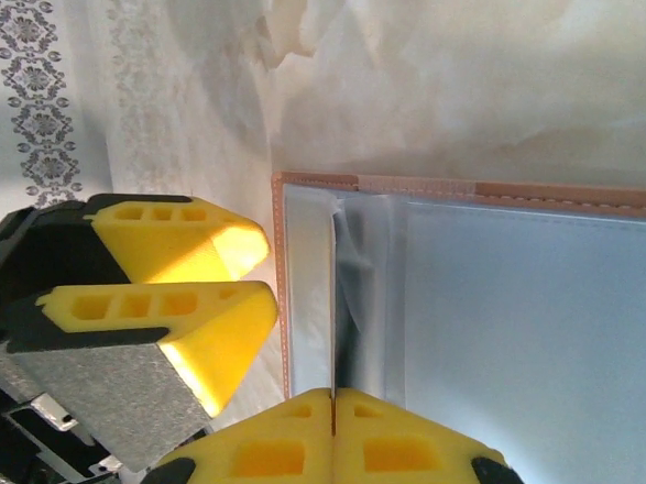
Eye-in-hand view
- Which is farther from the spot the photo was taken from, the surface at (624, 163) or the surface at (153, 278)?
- the surface at (153, 278)
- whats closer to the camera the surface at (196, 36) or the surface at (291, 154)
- the surface at (291, 154)
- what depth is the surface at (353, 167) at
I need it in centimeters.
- 14 cm
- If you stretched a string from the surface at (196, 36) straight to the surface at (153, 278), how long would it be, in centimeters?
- 14 cm
